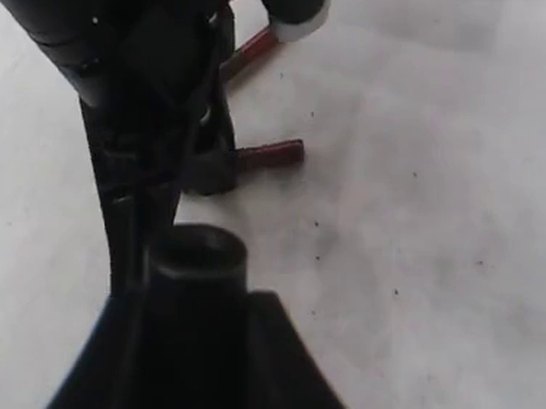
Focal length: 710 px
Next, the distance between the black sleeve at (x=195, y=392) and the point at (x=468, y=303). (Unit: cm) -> 21.0
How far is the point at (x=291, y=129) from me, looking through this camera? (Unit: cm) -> 34.1
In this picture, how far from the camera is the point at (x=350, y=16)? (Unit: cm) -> 35.7
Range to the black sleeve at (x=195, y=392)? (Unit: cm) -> 10.2
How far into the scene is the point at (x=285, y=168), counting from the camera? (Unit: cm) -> 33.4
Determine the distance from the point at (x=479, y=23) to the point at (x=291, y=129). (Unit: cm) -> 9.9
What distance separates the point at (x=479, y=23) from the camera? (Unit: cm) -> 33.5
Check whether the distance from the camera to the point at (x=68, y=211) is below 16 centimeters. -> no
